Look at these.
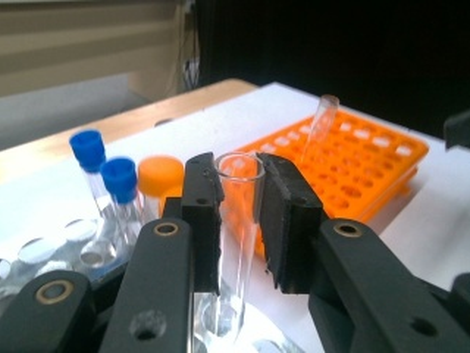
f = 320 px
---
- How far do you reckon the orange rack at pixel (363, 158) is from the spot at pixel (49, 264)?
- 0.289 m.
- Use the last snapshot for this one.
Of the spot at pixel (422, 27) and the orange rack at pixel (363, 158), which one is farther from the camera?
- The spot at pixel (422, 27).
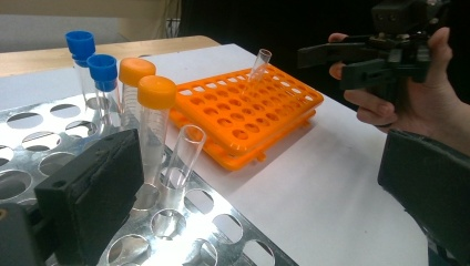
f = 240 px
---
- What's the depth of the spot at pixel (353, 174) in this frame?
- 0.342 m.
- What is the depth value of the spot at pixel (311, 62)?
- 0.310 m.
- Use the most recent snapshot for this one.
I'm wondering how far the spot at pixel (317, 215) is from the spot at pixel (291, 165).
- 0.074 m.
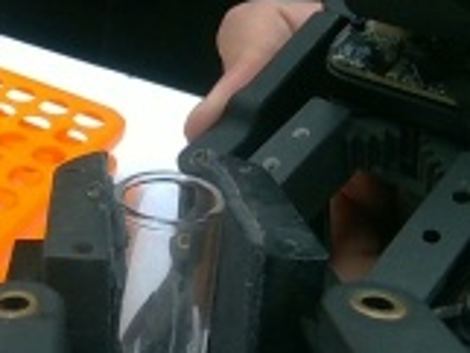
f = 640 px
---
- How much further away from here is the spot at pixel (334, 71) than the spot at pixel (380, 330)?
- 0.070 m.
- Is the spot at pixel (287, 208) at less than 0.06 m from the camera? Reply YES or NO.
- NO.
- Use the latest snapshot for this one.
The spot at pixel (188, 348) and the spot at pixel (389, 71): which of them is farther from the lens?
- The spot at pixel (389, 71).
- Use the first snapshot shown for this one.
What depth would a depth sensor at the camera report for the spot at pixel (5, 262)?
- 0.149 m.
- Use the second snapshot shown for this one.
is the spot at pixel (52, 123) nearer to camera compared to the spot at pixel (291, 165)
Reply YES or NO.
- YES.
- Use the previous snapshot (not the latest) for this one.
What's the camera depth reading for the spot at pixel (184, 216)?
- 0.137 m.
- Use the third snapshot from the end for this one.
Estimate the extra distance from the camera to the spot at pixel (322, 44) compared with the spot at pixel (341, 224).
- 1.106 m.
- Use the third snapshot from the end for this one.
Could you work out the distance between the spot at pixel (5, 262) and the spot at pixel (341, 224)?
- 0.161 m.
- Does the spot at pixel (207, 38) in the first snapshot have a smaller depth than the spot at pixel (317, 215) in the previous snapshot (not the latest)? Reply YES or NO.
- NO.
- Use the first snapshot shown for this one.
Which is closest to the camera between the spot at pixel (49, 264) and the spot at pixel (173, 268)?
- The spot at pixel (173, 268).
